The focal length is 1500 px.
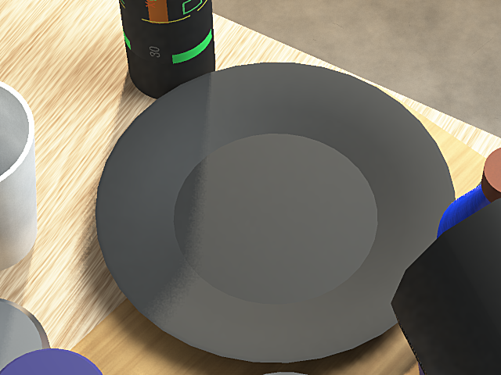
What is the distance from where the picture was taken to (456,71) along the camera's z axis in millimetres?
2114

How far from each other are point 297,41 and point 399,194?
1.215 meters

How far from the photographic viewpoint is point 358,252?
3.079 ft

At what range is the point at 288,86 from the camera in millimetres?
1000

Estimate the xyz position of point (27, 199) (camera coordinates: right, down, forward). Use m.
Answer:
(-0.134, 0.007, 0.900)

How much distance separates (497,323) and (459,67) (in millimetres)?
1608

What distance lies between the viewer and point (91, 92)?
1023 mm

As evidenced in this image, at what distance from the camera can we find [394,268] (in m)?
0.923

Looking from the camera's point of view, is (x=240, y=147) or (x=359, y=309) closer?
(x=359, y=309)

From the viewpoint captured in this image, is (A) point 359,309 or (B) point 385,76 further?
(B) point 385,76

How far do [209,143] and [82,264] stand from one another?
0.118 m

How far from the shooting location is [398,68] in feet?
6.953

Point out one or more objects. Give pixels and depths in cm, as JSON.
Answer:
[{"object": "plate", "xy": [270, 210], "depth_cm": 95.8}]

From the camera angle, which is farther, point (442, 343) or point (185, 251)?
point (185, 251)

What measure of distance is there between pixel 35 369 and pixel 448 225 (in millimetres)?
222

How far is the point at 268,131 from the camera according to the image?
3.255ft

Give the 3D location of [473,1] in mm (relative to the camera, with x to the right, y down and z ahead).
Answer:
(325, -270, 2185)

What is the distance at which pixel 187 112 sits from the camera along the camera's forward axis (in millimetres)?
990
